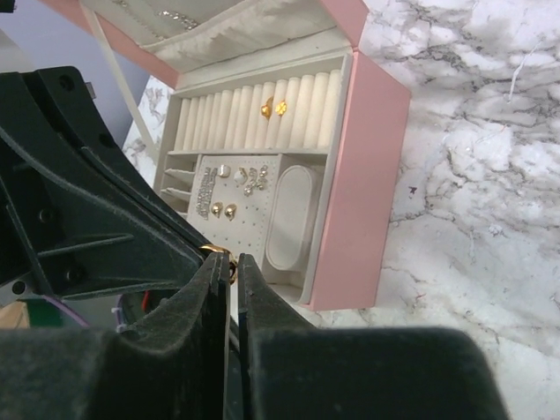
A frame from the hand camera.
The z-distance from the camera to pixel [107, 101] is 66.9 cm.
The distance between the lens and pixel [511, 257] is 24.7 cm.
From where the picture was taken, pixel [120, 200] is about 14.9 cm away.
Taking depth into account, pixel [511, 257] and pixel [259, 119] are 20.5 cm apart.
